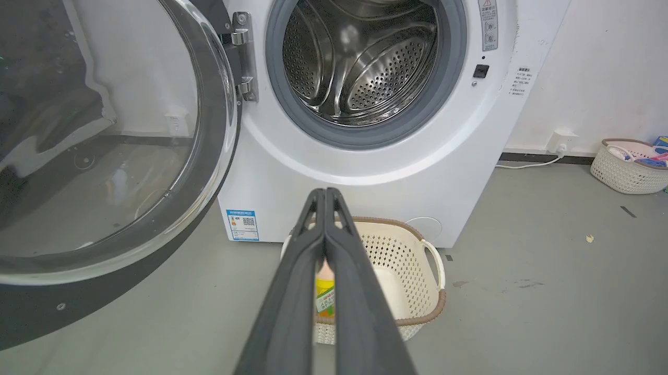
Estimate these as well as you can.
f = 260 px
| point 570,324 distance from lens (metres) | 0.557 |
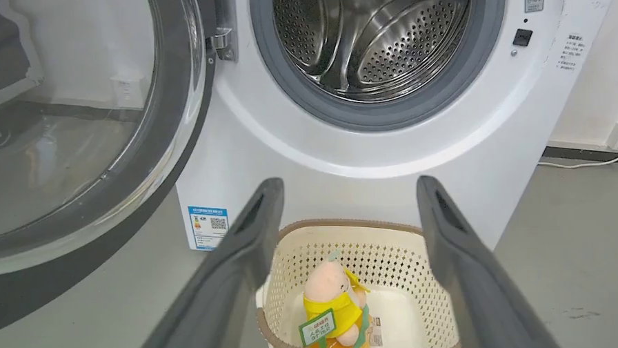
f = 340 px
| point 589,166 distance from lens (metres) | 1.056 |
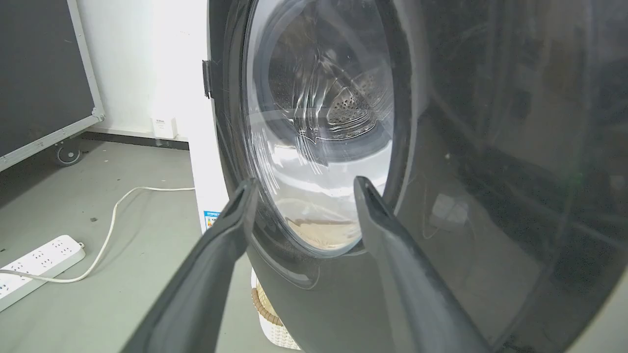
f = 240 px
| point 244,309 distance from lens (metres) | 0.545 |
